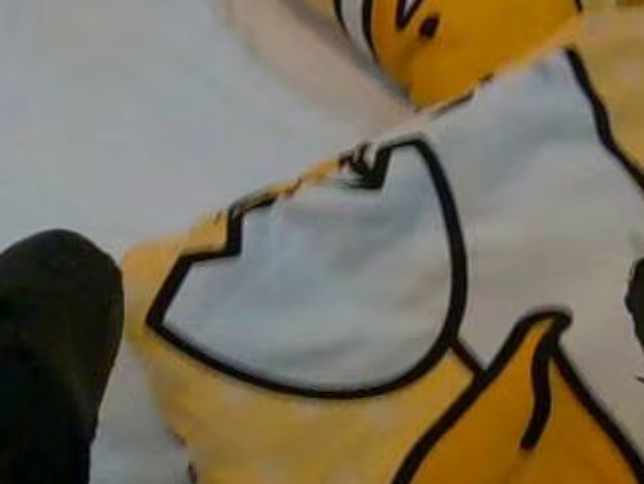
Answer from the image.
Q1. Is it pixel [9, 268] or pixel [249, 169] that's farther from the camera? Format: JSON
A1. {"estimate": "pixel [249, 169]"}

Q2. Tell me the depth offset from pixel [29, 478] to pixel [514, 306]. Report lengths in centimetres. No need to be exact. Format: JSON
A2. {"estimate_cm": 22}

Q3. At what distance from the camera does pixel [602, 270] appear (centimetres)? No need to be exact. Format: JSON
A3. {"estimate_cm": 29}

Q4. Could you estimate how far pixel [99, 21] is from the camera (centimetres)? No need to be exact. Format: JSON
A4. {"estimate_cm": 44}

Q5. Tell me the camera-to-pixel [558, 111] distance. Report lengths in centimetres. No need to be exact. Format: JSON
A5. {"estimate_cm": 31}

